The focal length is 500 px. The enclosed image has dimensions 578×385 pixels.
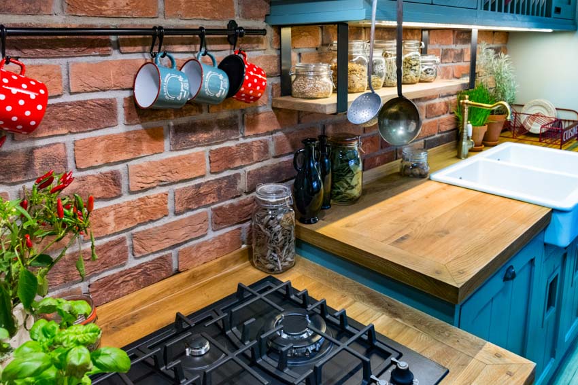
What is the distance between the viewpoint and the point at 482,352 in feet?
3.31

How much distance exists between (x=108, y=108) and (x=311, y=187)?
1.85ft

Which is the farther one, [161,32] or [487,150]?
[487,150]

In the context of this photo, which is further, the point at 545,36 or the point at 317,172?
the point at 545,36

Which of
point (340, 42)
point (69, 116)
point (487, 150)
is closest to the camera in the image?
point (69, 116)

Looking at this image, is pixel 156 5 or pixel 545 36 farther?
pixel 545 36

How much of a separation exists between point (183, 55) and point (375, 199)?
2.58 ft

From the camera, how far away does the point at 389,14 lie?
120 centimetres

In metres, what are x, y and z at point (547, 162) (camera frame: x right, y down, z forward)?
(1.13, -0.13, 2.18)

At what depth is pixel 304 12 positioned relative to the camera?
4.06 feet

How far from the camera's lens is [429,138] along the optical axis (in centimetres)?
215

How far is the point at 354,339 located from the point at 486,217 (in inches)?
27.6

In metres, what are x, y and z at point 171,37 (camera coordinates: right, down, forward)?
(-0.27, -0.35, 1.14)

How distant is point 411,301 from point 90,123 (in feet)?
2.71

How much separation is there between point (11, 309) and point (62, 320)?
0.20m

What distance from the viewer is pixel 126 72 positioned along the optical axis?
107cm

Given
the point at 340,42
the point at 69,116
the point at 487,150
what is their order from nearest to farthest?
the point at 69,116 < the point at 340,42 < the point at 487,150

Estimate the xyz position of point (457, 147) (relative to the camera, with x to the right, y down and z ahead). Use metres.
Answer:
(0.77, -0.21, 2.27)

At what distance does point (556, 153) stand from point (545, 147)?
0.38 feet

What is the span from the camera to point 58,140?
994 mm

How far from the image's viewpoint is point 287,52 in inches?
54.9

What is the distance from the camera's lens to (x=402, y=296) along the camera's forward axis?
121 cm

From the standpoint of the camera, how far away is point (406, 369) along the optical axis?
876mm
